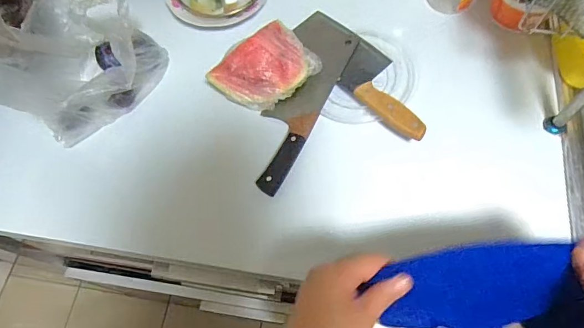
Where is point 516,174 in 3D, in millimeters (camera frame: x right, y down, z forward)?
(319, 15, 571)

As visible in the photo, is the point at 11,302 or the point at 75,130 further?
the point at 11,302

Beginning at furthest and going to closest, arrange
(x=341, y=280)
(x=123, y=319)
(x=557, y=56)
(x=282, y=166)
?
1. (x=123, y=319)
2. (x=557, y=56)
3. (x=282, y=166)
4. (x=341, y=280)

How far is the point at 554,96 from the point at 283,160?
0.41m

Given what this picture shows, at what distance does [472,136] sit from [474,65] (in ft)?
0.39

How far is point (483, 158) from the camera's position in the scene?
1.934 ft

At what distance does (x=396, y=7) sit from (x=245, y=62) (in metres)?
0.30

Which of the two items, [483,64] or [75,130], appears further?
[483,64]

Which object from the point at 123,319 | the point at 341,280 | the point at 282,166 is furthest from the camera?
the point at 123,319

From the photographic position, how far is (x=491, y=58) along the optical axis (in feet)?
2.07

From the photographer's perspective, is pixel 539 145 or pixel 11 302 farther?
pixel 11 302

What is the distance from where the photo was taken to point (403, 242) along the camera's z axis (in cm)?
51.7

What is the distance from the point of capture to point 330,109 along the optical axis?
1.953 ft

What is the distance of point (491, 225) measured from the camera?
507mm

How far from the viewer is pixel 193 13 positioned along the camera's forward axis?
67.5cm

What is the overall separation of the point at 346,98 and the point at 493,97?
8.97 inches

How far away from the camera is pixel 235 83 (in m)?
0.58

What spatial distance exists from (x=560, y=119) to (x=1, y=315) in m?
1.56

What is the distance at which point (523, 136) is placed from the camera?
588mm

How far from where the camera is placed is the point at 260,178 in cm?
54.8

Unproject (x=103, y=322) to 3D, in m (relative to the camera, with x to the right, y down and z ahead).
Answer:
(-0.591, 0.498, 1.257)

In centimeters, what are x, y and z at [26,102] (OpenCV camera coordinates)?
(-30.6, -7.1, 46.2)

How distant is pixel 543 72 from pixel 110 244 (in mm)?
855
